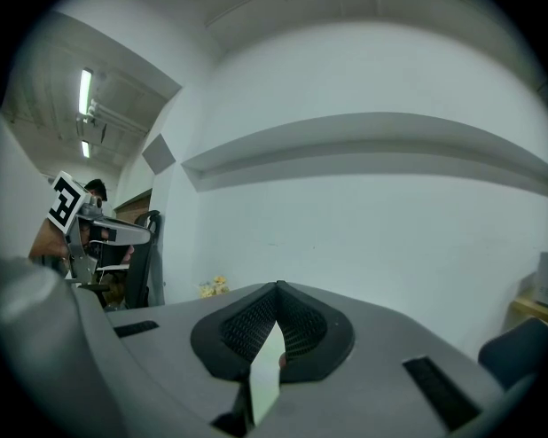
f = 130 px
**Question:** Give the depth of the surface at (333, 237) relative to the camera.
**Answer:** 0.461 m from the camera.

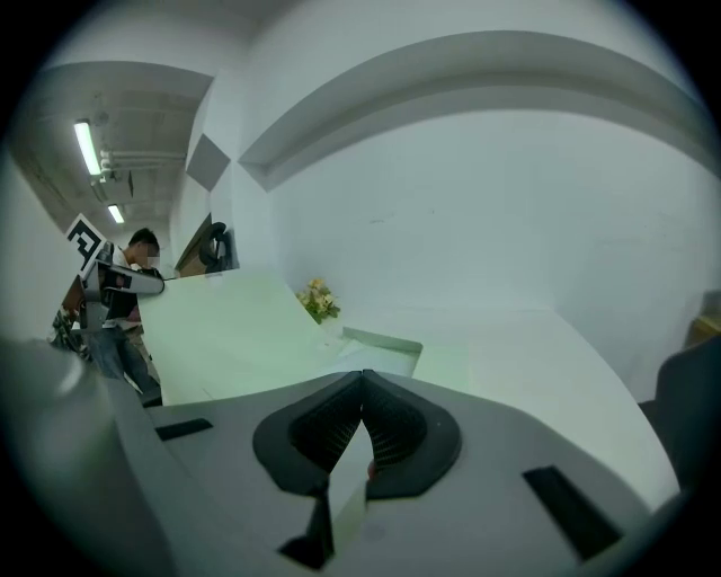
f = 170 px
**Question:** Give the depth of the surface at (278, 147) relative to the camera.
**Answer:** 0.575 m from the camera.

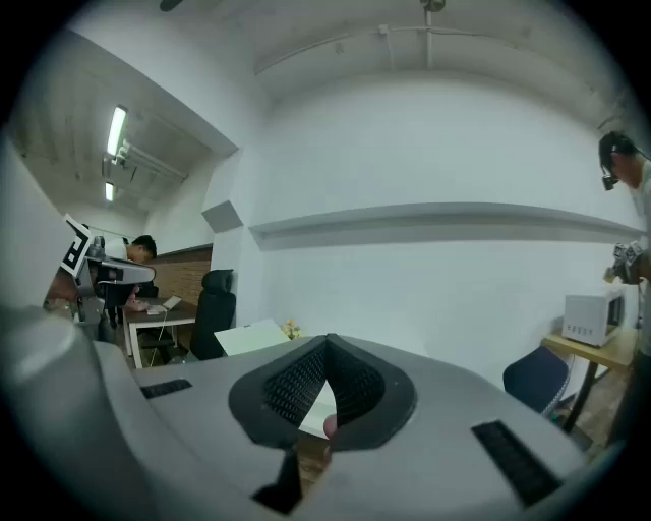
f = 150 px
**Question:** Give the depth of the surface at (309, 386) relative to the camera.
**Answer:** 0.082 m from the camera.

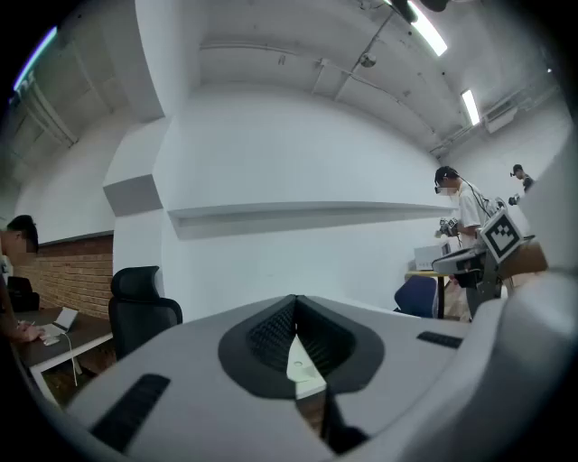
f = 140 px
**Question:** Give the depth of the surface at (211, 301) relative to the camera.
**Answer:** 0.714 m from the camera.

